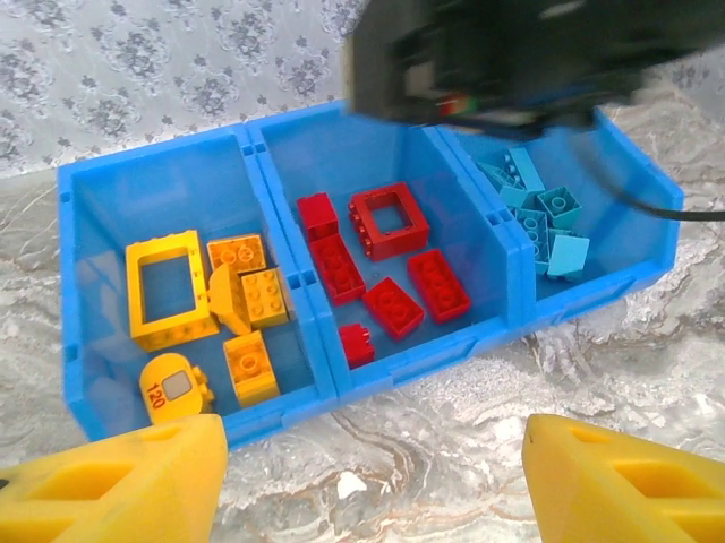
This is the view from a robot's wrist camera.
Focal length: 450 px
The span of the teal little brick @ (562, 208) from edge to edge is 3.1 cm.
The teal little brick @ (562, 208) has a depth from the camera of 43.8 cm.
